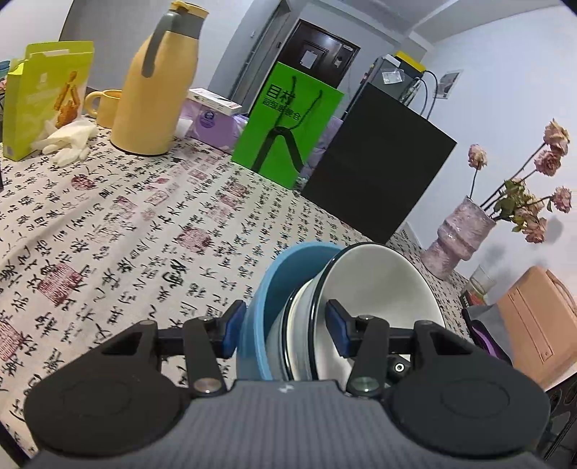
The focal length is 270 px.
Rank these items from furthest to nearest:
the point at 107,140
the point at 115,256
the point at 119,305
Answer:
the point at 107,140, the point at 115,256, the point at 119,305

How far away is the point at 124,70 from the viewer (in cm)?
225.9

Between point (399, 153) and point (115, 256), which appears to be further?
point (399, 153)

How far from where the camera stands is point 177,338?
0.299ft

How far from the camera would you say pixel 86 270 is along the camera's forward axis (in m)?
0.233

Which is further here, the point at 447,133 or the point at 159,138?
the point at 447,133

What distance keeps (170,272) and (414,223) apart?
5.475 feet

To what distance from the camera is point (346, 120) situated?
0.572 metres

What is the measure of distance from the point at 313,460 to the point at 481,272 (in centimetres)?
86.9

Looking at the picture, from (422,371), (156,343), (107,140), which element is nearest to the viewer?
(422,371)

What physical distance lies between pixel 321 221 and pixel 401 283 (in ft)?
1.492

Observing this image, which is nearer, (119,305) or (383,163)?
(119,305)

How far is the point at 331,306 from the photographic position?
0.128m

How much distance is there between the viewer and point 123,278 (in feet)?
0.836

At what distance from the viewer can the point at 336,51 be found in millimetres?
3836

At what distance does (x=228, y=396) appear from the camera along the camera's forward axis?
0.180 feet

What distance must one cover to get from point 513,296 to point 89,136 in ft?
3.699

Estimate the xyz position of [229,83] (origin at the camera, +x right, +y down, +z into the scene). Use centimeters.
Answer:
(-73.7, -200.8, 299.2)

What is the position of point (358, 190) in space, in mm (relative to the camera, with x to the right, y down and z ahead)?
(172, -120, 629)

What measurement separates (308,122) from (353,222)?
0.883 ft

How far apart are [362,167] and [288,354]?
0.565 m

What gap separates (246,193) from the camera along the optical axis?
0.544 metres

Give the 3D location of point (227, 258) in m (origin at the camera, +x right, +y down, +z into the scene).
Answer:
(-0.083, 0.025, 0.369)
